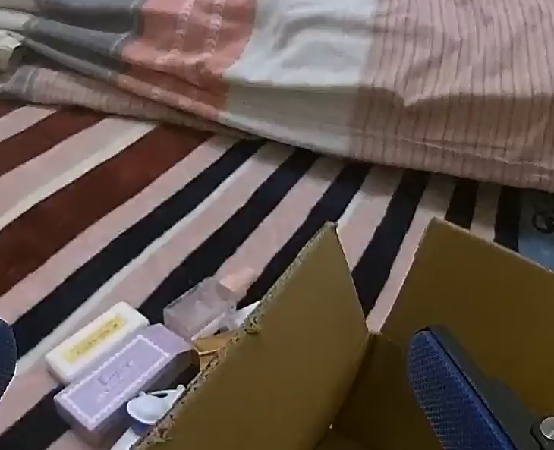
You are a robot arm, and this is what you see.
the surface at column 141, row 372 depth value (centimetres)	29.3
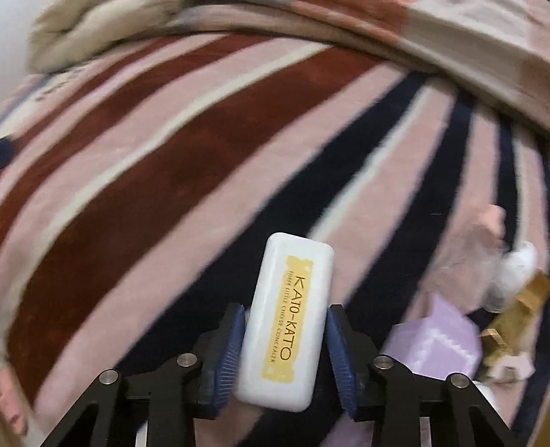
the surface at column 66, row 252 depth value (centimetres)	13.6
